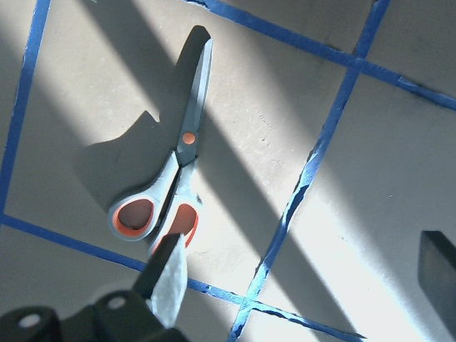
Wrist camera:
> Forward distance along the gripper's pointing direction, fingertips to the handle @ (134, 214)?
153 mm
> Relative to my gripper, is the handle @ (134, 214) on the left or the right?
left
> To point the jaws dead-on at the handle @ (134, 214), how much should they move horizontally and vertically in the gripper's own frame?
left by 130 mm / down by 54 mm
